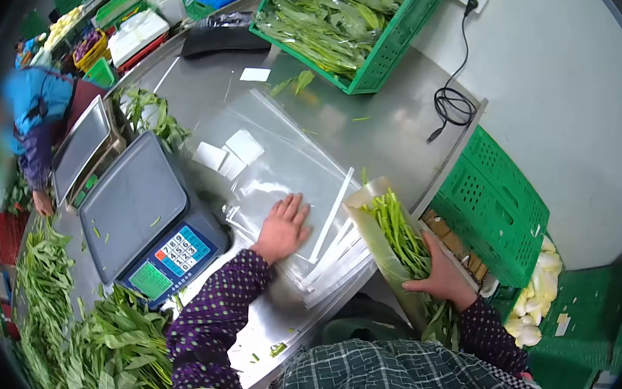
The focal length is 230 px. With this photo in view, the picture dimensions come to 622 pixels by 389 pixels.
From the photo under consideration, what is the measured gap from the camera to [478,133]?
2.524ft

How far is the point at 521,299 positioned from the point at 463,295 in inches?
33.61

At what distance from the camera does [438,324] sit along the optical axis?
33.4cm

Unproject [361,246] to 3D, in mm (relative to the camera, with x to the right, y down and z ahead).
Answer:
(118, 123, 535)

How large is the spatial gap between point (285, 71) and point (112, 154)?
2.029ft

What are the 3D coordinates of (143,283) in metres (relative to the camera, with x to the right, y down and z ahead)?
(-0.402, 0.217, 0.424)

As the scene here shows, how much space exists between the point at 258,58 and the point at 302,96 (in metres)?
0.24

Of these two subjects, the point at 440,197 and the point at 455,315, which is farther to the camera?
the point at 440,197

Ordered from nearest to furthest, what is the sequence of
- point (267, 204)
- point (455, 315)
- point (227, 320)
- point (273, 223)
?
point (227, 320)
point (455, 315)
point (273, 223)
point (267, 204)

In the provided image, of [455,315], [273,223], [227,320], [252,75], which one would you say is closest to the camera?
[227,320]

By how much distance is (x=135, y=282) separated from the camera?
413mm

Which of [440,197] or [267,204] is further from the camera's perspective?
[440,197]

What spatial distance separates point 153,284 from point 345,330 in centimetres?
44.4

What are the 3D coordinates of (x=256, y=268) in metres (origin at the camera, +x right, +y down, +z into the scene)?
(-0.099, 0.133, 0.399)

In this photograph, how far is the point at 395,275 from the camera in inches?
16.65

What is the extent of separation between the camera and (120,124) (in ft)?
1.96

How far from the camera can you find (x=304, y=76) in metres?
0.67

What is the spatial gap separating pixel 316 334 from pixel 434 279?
25.3 centimetres

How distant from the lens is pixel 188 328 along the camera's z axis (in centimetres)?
25.7

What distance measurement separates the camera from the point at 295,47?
0.53 metres

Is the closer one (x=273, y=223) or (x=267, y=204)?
(x=273, y=223)

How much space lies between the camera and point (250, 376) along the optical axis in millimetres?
446

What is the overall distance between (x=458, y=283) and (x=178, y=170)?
2.092 ft
